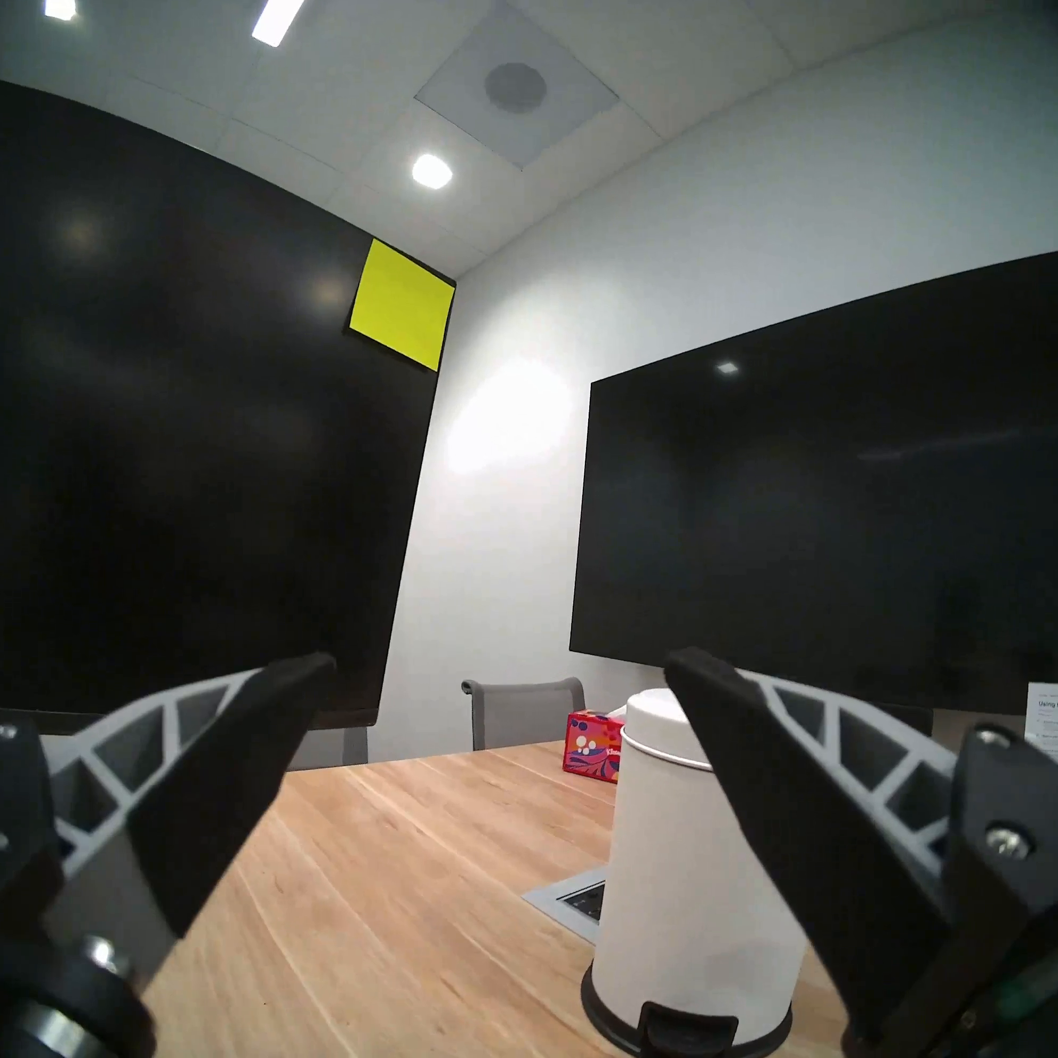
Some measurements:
Q: Any idea how wide the sticky note at (400, 310) is, in cm? Digits only.
A: 7.3
Q: Depth check: which is nearer the camera, the white cylindrical trash can or the red tissue box?
A: white cylindrical trash can
Q: how far away is the sticky note at (400, 310) from the red tissue box at (594, 736)
Answer in cm. Digits only.
A: 93.3
